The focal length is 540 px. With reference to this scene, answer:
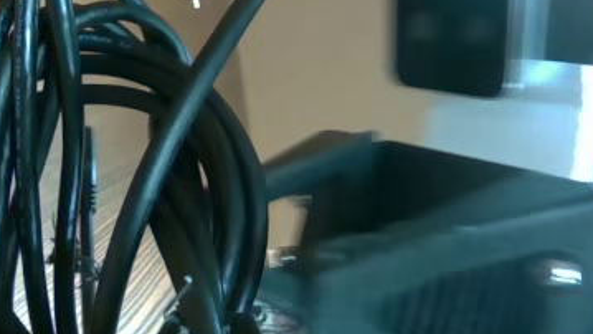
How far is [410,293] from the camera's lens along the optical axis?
0.379ft

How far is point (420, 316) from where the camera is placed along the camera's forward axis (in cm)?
11.8

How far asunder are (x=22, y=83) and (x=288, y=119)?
82.2 cm

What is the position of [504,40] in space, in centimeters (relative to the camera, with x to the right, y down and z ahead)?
(5.7, -3.5, 15.7)

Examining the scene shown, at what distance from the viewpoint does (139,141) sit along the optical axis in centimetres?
53.5

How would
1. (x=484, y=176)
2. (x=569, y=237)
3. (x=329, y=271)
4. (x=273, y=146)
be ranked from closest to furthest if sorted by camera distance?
(x=329, y=271) → (x=569, y=237) → (x=484, y=176) → (x=273, y=146)

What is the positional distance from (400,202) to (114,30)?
99mm

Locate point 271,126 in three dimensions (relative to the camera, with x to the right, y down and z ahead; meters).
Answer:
(-0.046, -0.071, 0.941)

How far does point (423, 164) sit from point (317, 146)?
0.105 feet

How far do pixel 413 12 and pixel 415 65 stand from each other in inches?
0.65

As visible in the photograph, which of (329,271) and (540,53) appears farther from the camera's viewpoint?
(540,53)

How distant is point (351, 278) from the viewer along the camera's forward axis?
108 millimetres

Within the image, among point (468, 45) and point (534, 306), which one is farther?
point (468, 45)

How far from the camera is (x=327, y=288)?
0.106 metres

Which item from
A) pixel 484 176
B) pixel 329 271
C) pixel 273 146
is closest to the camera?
pixel 329 271

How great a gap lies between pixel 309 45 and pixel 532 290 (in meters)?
0.795

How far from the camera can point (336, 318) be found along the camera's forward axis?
0.108 meters

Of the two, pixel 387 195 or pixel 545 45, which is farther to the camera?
pixel 387 195

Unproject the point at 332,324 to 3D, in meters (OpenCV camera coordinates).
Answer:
(0.007, 0.031, 0.108)

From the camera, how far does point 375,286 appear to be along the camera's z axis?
0.111 meters

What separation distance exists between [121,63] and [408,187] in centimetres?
9.4

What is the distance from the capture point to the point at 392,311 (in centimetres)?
11.4

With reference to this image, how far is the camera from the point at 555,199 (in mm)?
128
